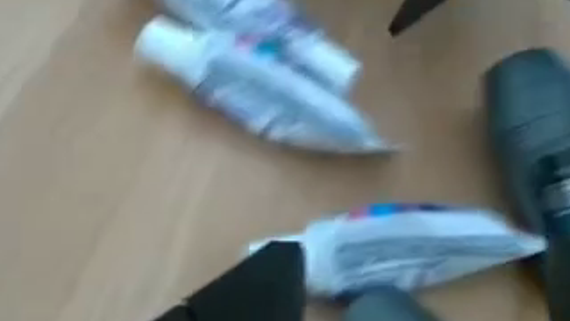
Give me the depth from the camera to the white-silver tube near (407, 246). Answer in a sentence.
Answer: The camera sees the white-silver tube near (407, 246) at a depth of 6.9 inches.
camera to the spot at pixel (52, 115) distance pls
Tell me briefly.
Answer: The depth of the spot at pixel (52, 115) is 8.1 inches.
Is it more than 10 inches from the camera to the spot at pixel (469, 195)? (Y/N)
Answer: N.
